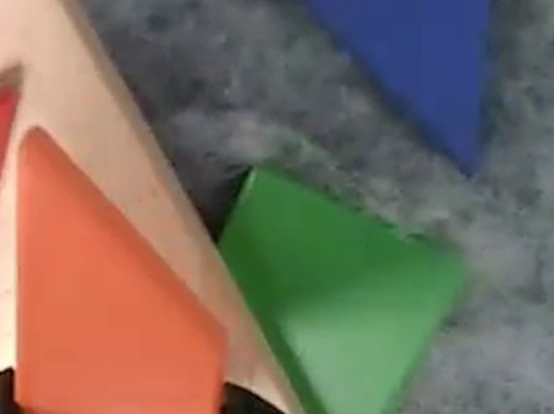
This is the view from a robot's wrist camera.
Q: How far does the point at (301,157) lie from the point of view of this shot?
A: 5.6 inches
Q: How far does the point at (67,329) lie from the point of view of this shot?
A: 4.2 inches
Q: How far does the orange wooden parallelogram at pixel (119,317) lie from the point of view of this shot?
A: 4.1 inches
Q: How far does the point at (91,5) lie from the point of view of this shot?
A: 5.5 inches
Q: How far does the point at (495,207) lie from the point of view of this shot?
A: 5.8 inches
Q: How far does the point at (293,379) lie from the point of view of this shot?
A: 5.8 inches
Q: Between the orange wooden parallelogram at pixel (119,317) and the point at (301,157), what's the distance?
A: 1.9 inches
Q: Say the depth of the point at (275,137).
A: 5.6 inches
